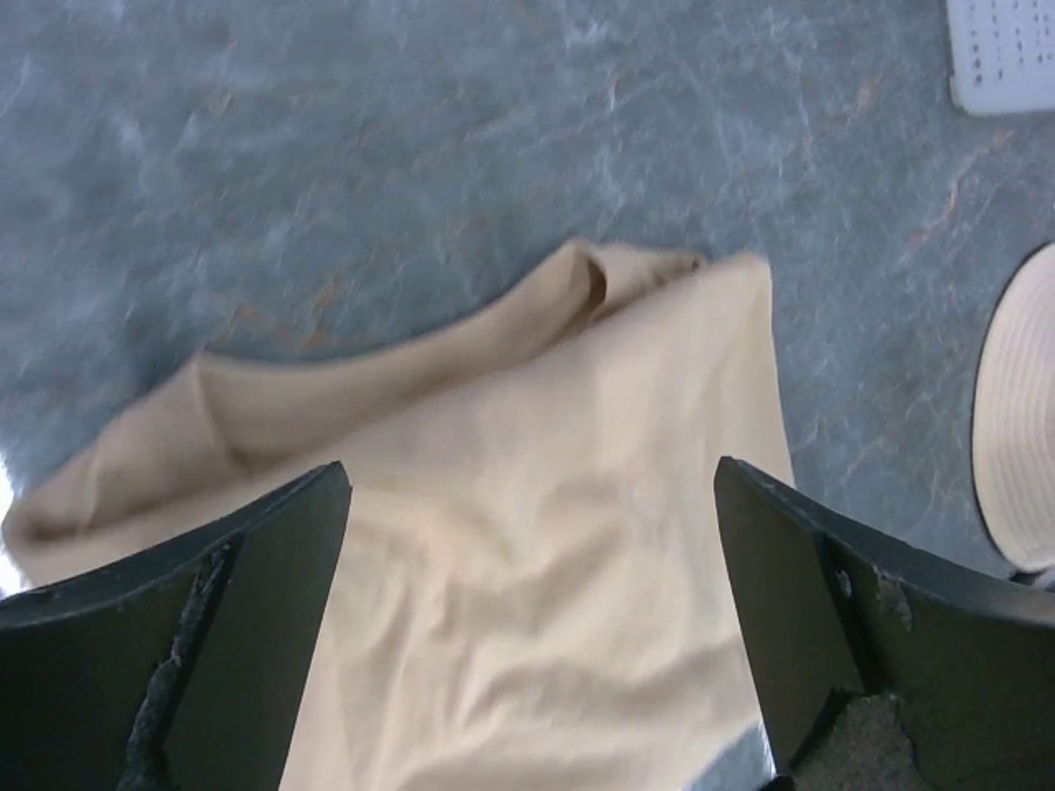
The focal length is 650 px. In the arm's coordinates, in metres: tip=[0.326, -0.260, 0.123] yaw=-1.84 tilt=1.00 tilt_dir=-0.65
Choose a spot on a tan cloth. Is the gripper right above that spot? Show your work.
Tan cloth: at (529, 633)
Going straight down, the gripper lands at: (416, 457)
Gap right in the image ~ 0.047 m
Gap up in the image ~ -0.068 m
Image right, in the arm's axes = (cos(yaw), sin(yaw)) = (cos(-1.84), sin(-1.84)) = (-0.266, -0.964)
Image up, in the arm's axes = (-sin(yaw), cos(yaw)) = (0.964, -0.266)
Move = gap right * image right + gap up * image up = 0.047 * (-0.266, -0.964) + (-0.068) * (0.964, -0.266) = (-0.078, -0.027) m
New position = tip + move = (0.326, -0.260) + (-0.078, -0.027) = (0.248, -0.287) m
Distance to move = sqrt((-0.078)**2 + (-0.027)**2) = 0.083 m
Lined up (within 0.02 m)? 0.083 >= 0.02, so no
